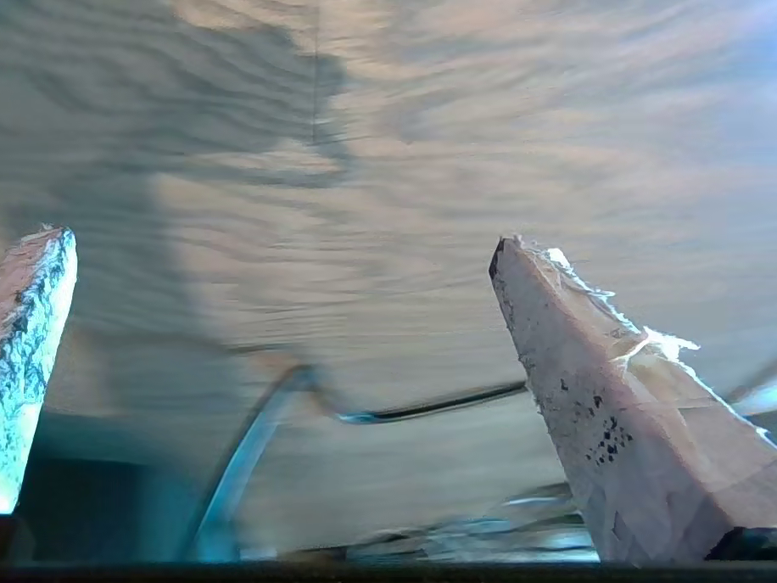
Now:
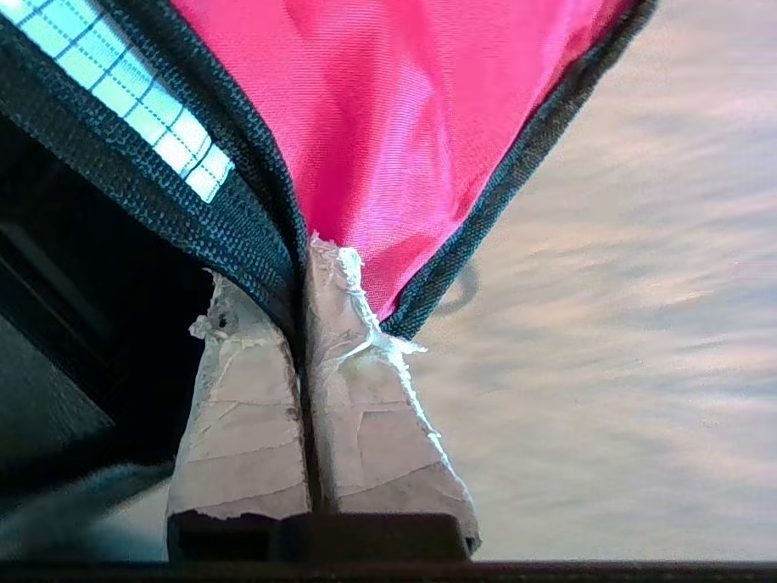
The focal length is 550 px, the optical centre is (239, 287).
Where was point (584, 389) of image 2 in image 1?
[569, 122]
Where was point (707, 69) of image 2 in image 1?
out of view
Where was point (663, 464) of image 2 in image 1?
[643, 210]
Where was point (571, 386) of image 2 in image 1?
[554, 121]
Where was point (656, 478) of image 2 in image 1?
[632, 228]
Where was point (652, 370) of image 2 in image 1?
[654, 80]
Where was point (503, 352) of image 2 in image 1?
[474, 83]
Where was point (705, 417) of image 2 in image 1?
[700, 138]
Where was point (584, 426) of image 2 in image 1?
[564, 175]
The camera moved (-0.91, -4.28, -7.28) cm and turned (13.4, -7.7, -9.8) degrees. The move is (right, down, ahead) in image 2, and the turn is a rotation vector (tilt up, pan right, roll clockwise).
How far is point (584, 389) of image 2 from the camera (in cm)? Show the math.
In image 1: (569, 122)
Lens distortion: small
Corrected for the turn = (569, 122) rotated by (-13.4, 7.7, 9.8) degrees = (681, 314)
Disparity in x = 681 − 584 = 97 px
Pixels from centre = 681 − 239 = 442 px
Depth = (focal length × move right − pixels from centre × move ahead) / disparity = (550 × (-0.91) − 442 × (-7.28)) / 97 = (-500.5 − (-3217.76)) / 97 = 2717.26 / 97 = 28.0 cm
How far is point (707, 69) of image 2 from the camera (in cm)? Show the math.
In image 1: out of view, so can't triangulate
Estimated depth ≈ 18.5 cm
